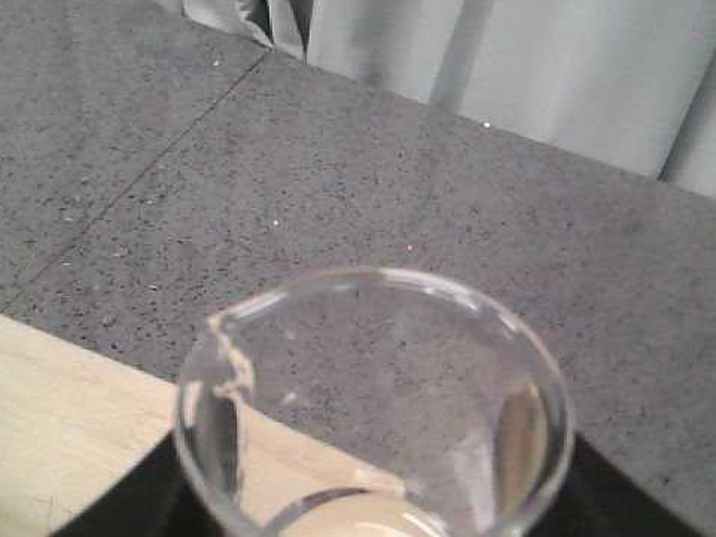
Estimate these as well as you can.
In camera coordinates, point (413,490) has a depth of 13 cm.
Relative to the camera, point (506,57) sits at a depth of 55 cm.
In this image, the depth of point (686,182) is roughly 56 cm.
